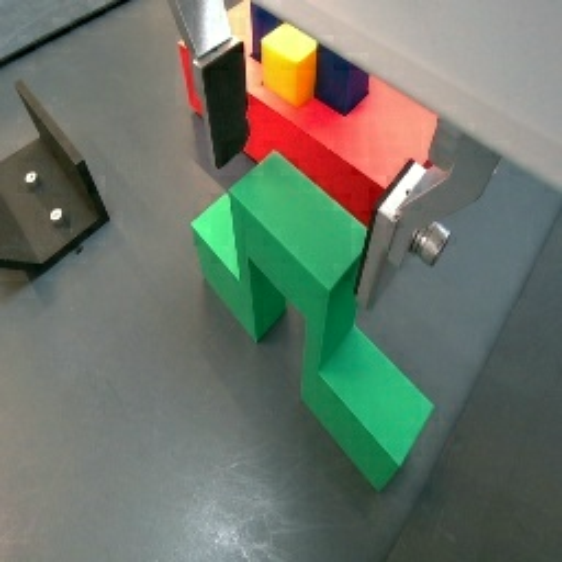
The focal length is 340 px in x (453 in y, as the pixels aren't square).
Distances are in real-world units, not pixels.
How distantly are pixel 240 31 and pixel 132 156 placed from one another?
0.134 metres

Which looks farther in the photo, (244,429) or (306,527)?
(244,429)

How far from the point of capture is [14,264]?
0.811 ft

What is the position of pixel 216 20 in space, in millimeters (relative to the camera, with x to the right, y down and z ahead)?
(-24, -80, 139)

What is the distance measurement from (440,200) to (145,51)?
0.421 metres

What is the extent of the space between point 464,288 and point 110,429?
0.253 meters

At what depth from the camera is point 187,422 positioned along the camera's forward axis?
21.2 centimetres

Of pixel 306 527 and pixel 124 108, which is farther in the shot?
pixel 124 108

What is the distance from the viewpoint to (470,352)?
22.9cm

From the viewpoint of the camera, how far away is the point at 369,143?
0.240 m

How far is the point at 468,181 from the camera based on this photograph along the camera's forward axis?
0.089 m

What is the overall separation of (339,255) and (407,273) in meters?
0.140

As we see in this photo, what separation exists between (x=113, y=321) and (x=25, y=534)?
0.339 feet

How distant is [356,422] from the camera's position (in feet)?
0.556

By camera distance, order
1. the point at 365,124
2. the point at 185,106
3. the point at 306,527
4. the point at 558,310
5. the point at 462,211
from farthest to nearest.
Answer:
the point at 185,106, the point at 462,211, the point at 365,124, the point at 558,310, the point at 306,527

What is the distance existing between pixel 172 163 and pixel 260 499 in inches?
9.18

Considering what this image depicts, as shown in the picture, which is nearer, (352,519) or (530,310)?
(352,519)

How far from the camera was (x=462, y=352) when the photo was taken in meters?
0.229

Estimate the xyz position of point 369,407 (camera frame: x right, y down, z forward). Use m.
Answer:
(0.047, 0.047, 0.168)

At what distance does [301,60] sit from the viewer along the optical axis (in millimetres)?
242

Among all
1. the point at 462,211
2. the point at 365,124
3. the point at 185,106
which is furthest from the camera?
the point at 185,106

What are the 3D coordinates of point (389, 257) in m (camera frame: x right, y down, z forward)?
(0.039, -0.006, 0.117)

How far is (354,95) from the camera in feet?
0.830
